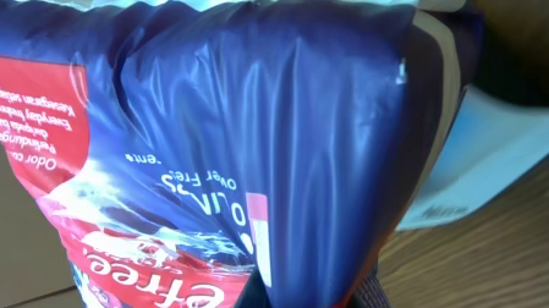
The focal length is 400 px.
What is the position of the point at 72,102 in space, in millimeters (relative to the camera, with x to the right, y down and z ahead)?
(-43, -11, 87)

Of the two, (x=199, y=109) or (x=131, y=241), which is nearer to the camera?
(x=199, y=109)

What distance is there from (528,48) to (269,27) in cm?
14.9

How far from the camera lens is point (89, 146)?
0.09 m

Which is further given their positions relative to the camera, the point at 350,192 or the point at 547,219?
the point at 547,219

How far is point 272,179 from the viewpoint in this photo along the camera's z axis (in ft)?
0.21

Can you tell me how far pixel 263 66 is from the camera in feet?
0.20

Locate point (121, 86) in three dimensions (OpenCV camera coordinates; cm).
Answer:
(-3.1, -1.4, 8.1)

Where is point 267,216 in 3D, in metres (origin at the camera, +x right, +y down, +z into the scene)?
(-0.001, 0.010, 0.067)

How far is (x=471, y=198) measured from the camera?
0.18m

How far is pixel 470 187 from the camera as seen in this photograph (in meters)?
0.17

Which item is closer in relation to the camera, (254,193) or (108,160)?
(254,193)

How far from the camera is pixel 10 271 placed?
0.47 metres

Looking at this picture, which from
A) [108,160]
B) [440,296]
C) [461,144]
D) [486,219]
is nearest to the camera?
[108,160]

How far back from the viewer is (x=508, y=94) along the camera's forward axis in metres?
0.17

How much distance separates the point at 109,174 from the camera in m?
0.09

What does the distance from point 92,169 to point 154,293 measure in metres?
0.04

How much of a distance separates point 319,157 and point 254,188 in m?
0.01

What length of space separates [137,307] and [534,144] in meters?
0.15

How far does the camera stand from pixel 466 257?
0.21 m

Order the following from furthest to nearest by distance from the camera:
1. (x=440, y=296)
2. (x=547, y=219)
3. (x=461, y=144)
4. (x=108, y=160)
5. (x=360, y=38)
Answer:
(x=440, y=296) > (x=547, y=219) > (x=461, y=144) > (x=108, y=160) > (x=360, y=38)

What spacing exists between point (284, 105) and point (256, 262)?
1.29 inches
